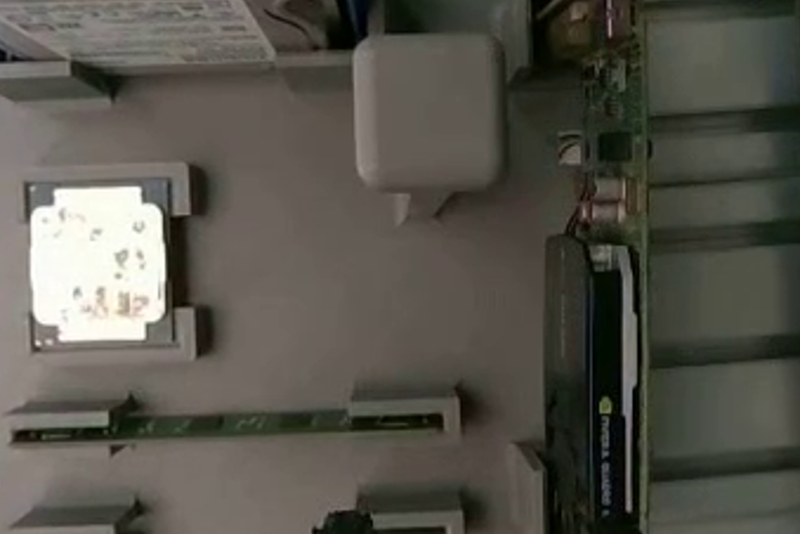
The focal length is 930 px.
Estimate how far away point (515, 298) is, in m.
0.319
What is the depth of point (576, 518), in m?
0.260
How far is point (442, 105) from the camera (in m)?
0.176
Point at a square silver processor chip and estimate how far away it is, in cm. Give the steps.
Location: (102, 239)
Endpoints: (95, 188), (101, 342)
Span in the image = √((101 − 95)² + (342 − 188)²) = 154 px
Physical span ≈ 5.0 cm
Depth = focal length × physical span / span in the image = 930 × 5.0 / 154 = 30.2 cm
